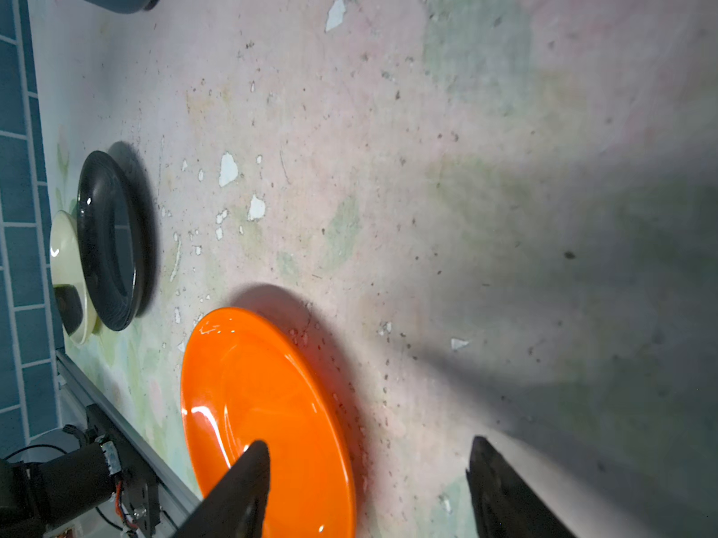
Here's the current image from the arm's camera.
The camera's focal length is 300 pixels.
[request] From where the camera sits, is the black plate seen at (110,225) farther or closer than the orange plate seen at (250,389)?
[reply] farther
[request] Which is it in the photo: is the orange plate seen at (250,389) to the left or to the right of the black plate seen at (110,225)?
[reply] right
